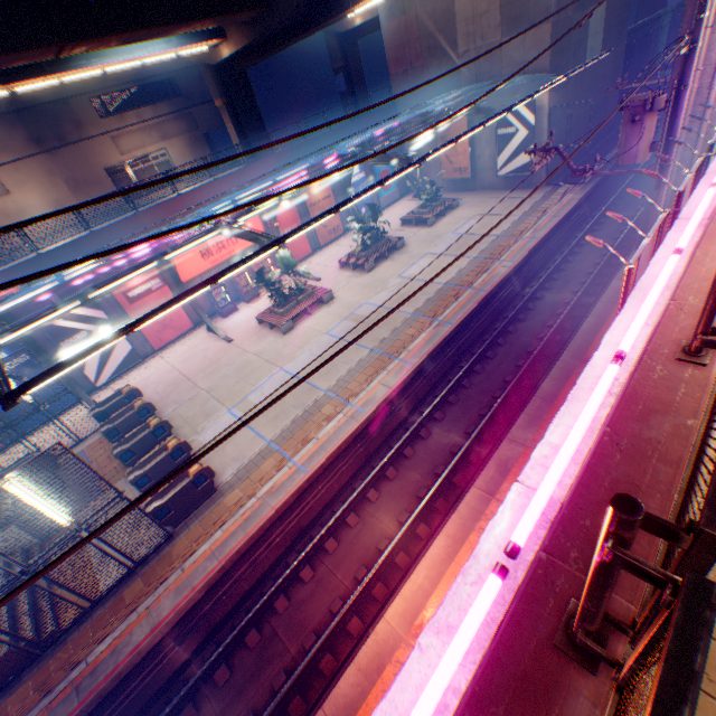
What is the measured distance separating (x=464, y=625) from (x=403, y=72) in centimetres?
3497

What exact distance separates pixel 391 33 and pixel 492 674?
35.8m

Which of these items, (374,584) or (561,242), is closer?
(374,584)

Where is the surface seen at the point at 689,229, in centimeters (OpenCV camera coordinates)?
(448, -173, 484)

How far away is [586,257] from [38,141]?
1685 inches

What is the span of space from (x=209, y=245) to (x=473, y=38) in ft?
71.6

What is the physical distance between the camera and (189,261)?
2138cm

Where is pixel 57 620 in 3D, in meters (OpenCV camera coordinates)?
(-8.06, 7.04, 9.61)

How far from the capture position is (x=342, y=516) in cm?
1162

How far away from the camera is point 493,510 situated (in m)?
9.43

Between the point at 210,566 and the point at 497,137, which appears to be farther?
the point at 497,137

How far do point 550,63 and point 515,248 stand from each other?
12.4 m

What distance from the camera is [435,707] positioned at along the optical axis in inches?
93.0

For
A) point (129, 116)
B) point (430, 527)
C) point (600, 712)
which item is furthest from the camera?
point (129, 116)

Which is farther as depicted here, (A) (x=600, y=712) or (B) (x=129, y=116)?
(B) (x=129, y=116)

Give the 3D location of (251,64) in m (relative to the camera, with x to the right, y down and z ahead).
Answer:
(-7.81, -21.47, 26.17)

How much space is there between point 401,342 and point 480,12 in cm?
2258

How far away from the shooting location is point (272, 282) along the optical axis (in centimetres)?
1892

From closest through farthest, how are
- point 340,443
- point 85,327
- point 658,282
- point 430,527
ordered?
point 658,282 < point 430,527 < point 340,443 < point 85,327

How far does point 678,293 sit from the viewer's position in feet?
11.9

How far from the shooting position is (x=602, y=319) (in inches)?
547

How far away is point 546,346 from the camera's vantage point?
1530 cm

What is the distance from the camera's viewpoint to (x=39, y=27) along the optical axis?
14.5m
